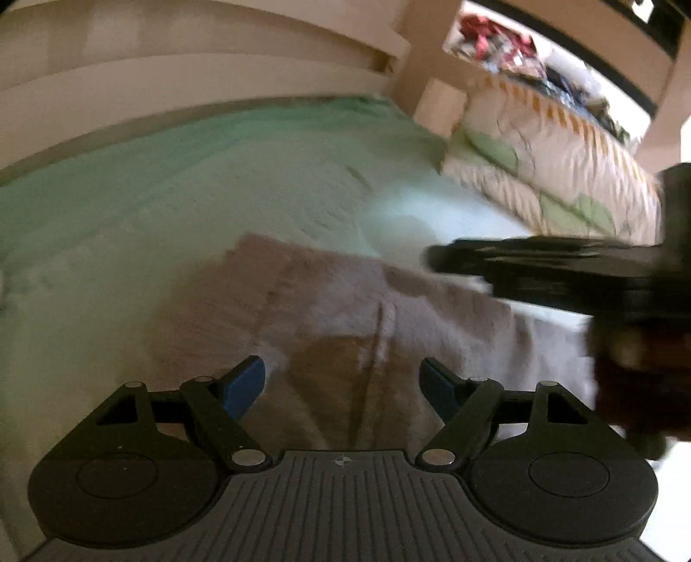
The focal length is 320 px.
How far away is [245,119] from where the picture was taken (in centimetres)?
44.1

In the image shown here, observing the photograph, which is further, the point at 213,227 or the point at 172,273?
the point at 213,227

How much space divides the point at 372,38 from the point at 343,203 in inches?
21.49

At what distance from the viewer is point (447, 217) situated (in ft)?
1.46

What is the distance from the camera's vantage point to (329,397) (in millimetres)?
177

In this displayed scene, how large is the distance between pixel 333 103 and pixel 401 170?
305 mm

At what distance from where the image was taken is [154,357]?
0.17 m

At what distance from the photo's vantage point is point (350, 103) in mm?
695

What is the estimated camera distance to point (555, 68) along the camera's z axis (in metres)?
0.96

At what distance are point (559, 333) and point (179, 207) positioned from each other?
1.449 feet

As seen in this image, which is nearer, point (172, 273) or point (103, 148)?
point (172, 273)

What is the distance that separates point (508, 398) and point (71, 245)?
1.013ft

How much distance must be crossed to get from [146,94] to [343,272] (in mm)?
304

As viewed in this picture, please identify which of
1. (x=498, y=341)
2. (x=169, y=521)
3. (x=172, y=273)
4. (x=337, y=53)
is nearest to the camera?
(x=169, y=521)

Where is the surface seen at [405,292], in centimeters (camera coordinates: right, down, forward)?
(4.8, 0.1, 23.7)

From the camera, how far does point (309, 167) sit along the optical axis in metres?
0.41

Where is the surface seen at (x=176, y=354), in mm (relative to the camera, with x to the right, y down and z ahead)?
(-101, 38, 175)

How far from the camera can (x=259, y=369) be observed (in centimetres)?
12.3

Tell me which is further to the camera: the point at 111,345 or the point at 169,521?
the point at 111,345

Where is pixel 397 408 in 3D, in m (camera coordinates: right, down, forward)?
(0.033, 0.069, 0.180)

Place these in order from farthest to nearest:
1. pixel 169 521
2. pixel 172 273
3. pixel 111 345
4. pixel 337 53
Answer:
pixel 337 53 > pixel 172 273 > pixel 111 345 > pixel 169 521

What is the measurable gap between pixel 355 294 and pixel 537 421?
0.17 metres

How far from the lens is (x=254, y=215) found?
0.987 feet
